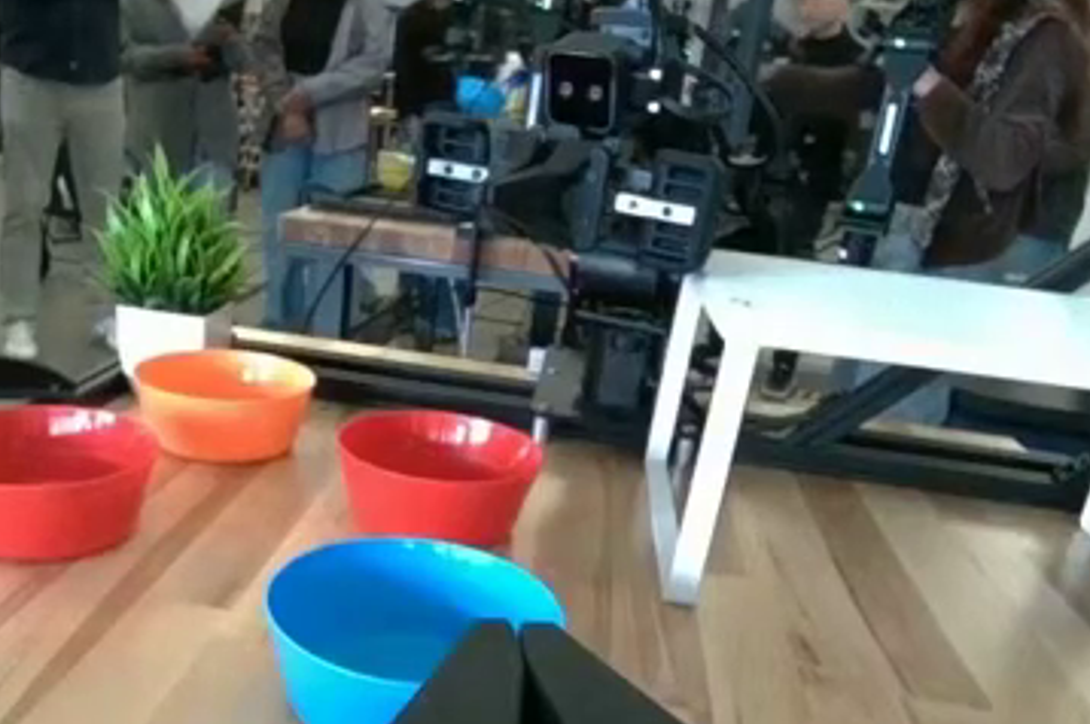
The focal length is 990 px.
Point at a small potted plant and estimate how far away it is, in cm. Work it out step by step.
Pixel: (172, 238)
Endpoints: (155, 156), (190, 348)
Size in the image = sqrt((190 - 155)^2 + (348 - 156)^2) = 195 px
Real size: about 13.9 cm
Depth = focal length * real size / size in the image = 990 * 13.9 / 195 = 70.6 cm
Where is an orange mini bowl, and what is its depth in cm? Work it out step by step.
Pixel: (220, 421)
Endpoints: (141, 406), (305, 406)
Size in the image = 305 - 141 = 164 px
Real size: about 10.5 cm
Depth = focal length * real size / size in the image = 990 * 10.5 / 164 = 63.4 cm
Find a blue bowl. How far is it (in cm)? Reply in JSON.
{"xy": [376, 603], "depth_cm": 45.4}
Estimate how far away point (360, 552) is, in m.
0.447
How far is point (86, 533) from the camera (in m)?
0.500
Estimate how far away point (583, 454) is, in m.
0.736
